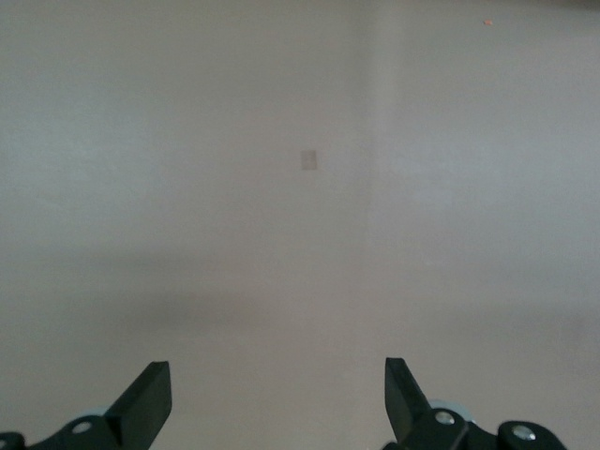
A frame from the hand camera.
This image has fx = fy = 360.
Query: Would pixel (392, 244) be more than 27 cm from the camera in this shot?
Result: yes
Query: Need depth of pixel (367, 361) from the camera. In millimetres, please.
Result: 577 mm, roughly.
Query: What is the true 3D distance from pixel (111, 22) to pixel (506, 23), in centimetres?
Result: The distance is about 59.1 cm.
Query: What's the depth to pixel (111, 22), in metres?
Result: Approximately 0.530 m.
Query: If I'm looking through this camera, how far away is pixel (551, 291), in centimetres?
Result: Maybe 57.6 cm.
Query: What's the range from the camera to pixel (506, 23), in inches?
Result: It's 21.4 in away.
